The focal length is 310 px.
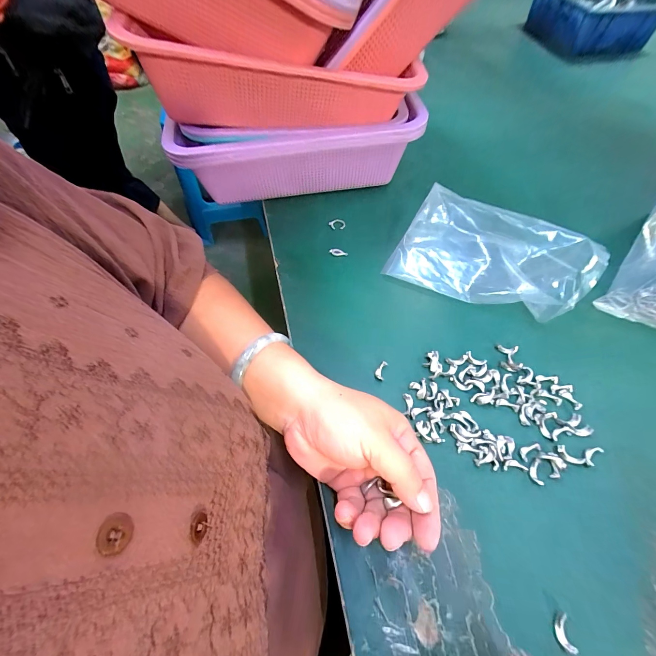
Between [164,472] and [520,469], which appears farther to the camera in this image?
[520,469]

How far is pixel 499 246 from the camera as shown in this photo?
13.78 inches

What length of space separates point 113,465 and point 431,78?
691 millimetres

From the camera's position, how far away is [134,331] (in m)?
0.17

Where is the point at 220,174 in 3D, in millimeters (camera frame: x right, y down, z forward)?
(-123, -175, 355)

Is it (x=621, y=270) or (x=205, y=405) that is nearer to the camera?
(x=205, y=405)

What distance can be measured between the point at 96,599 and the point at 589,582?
0.28 m

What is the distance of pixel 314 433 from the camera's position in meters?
0.20

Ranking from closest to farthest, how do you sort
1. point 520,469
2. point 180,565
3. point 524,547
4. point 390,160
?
point 180,565, point 524,547, point 520,469, point 390,160

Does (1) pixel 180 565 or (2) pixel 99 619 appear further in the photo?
(1) pixel 180 565

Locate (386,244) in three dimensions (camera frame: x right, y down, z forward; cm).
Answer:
(7.1, -10.1, 37.7)

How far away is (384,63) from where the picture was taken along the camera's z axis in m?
0.29

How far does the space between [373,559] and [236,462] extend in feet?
0.40

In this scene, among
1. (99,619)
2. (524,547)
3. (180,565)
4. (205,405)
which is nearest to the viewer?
(99,619)

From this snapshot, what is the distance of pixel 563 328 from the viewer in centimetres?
30.9

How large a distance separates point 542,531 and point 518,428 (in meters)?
0.07

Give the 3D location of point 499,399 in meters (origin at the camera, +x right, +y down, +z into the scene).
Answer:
(0.148, 0.062, 0.269)

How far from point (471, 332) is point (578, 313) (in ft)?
0.37

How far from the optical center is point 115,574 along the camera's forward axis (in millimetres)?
125

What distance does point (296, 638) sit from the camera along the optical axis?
24.5 centimetres

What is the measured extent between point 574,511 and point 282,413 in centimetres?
22.6

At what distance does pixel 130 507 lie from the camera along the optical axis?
13.6 centimetres

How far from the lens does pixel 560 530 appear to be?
222mm
